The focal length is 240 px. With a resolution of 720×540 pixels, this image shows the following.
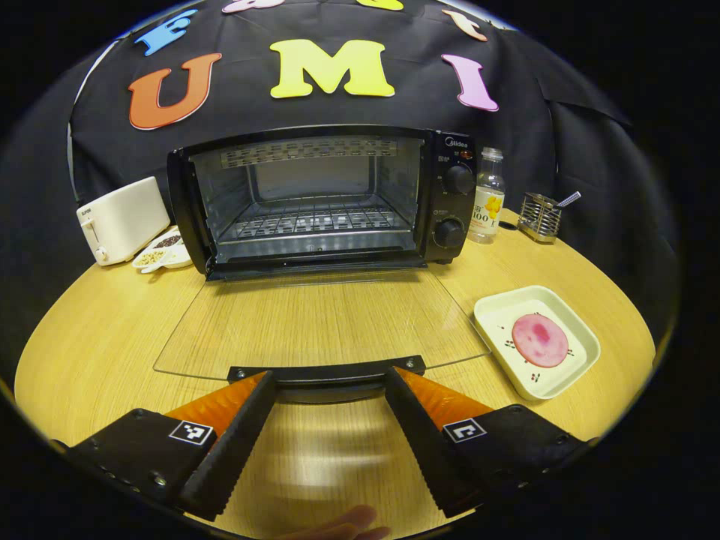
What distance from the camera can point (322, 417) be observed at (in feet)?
0.464

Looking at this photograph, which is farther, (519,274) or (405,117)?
(405,117)

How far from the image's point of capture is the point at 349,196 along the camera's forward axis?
446 mm

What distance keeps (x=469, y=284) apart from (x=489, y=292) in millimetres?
31

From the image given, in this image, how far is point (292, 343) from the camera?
0.203 m

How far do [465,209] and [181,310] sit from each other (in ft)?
1.227

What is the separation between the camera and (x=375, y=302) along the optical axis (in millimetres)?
261

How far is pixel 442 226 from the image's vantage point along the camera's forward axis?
268 millimetres

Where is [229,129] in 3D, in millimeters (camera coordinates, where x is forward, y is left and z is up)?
(473, 340, 444)

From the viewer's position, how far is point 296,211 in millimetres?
395

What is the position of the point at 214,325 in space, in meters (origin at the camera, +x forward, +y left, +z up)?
(0.214, 0.153, -0.068)

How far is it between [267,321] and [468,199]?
10.80 inches

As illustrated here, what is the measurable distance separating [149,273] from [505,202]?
1.099m

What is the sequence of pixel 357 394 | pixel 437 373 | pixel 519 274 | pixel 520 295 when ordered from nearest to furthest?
pixel 357 394
pixel 437 373
pixel 520 295
pixel 519 274

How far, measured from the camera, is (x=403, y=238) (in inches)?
11.69

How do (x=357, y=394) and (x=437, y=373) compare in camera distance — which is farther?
(x=437, y=373)

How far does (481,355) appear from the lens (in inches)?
7.58
